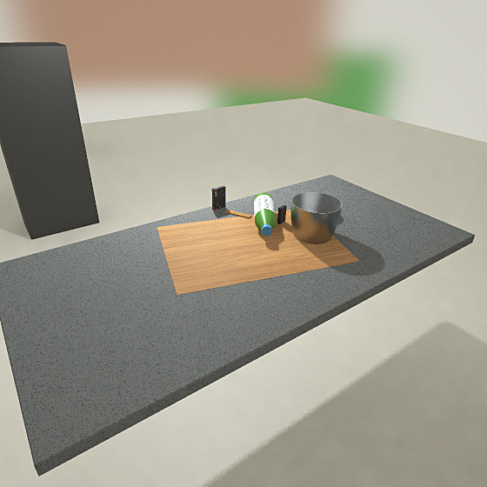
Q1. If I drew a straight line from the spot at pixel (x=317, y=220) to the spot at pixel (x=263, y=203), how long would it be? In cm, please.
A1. 20 centimeters

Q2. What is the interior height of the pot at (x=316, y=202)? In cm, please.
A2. 10 centimeters

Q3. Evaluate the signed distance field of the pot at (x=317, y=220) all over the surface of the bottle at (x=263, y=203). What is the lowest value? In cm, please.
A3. 4 centimeters

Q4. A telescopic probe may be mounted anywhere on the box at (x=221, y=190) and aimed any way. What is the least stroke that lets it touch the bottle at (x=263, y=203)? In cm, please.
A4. 9 centimeters

